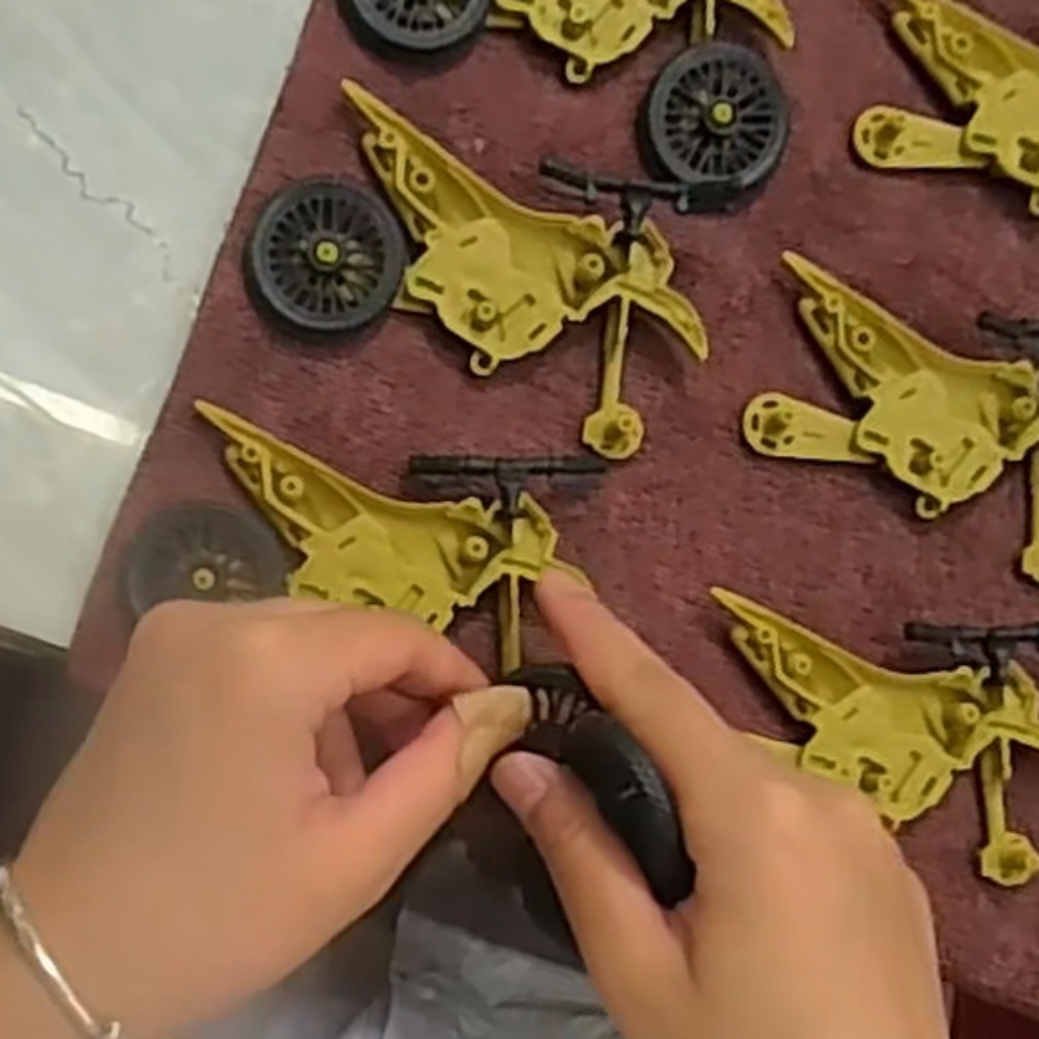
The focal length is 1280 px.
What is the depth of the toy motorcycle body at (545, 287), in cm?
31.9
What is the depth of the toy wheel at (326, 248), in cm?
31.5
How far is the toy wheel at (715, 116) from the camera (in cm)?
32.8
